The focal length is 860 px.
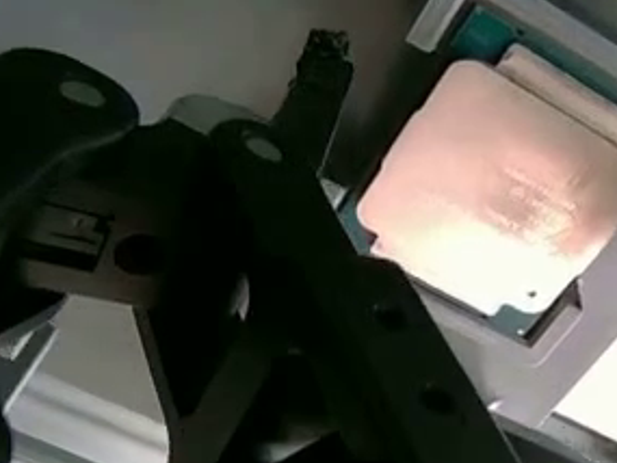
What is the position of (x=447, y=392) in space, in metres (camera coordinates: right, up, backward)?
(0.013, -0.015, -0.078)

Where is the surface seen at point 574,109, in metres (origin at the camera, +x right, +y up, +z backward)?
(0.046, 0.021, -0.143)

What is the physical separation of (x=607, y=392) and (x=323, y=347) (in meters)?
0.136

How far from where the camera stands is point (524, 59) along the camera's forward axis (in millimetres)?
140

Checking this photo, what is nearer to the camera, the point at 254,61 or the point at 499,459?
the point at 499,459

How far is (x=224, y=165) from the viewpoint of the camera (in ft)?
0.343

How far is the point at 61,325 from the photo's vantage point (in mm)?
203

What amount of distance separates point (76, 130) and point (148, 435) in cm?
14.5

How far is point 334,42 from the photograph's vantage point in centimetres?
14.4

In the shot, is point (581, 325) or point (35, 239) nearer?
point (35, 239)

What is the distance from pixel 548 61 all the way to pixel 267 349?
0.076 m

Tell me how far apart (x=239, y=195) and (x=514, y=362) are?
10.8cm

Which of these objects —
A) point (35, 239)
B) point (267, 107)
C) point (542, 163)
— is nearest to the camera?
point (35, 239)

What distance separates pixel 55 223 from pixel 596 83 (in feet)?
0.299

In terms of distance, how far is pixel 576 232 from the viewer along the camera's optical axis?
0.498ft

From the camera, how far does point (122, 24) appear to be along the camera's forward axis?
0.163 meters

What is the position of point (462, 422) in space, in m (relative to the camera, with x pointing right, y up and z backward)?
(0.014, -0.017, -0.075)

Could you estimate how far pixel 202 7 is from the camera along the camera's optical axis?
159 millimetres

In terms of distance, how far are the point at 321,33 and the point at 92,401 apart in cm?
12.3

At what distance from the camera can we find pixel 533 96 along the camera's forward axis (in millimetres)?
141

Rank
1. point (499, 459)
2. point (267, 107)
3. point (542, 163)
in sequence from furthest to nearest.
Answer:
point (267, 107), point (542, 163), point (499, 459)

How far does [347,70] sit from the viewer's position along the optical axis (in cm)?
13.9

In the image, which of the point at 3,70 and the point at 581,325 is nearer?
the point at 3,70
